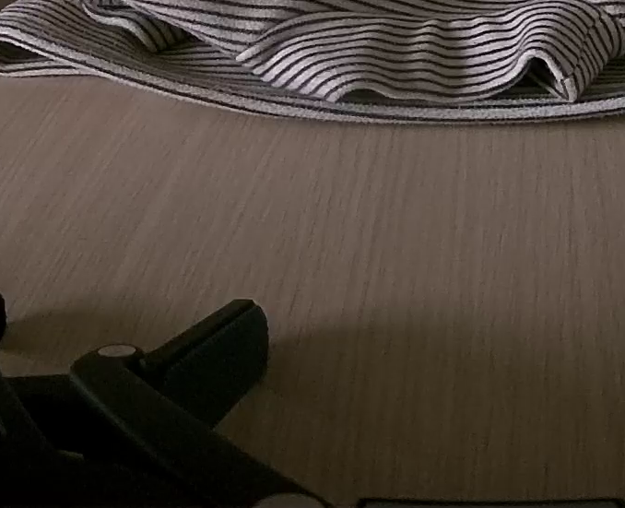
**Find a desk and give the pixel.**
x=482, y=227

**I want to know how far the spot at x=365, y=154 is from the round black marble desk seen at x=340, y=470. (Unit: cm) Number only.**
Round black marble desk not found

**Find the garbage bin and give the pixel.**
No garbage bin in view

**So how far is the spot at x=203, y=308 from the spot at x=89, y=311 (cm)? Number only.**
3.3

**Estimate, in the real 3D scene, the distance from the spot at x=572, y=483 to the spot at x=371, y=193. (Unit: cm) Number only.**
9.8

